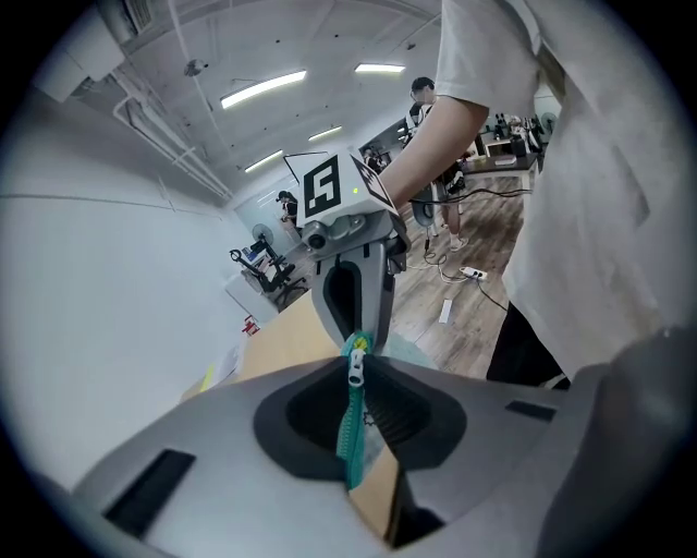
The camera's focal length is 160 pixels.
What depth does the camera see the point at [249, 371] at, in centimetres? It's about 47.5 cm away.
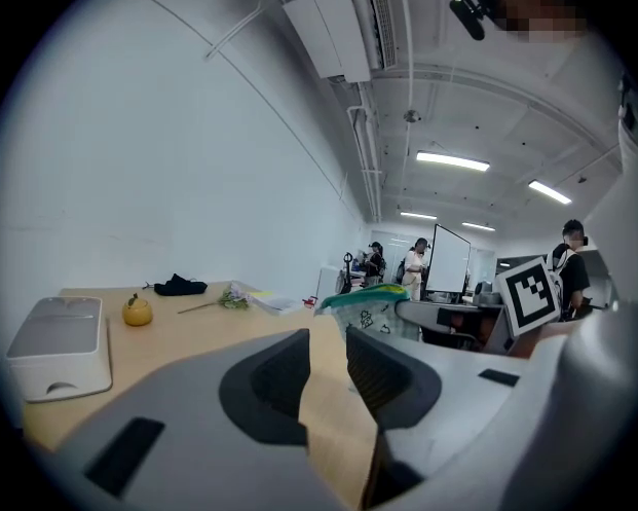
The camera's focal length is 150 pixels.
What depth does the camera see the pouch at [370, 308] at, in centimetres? It's about 21.6 cm away.
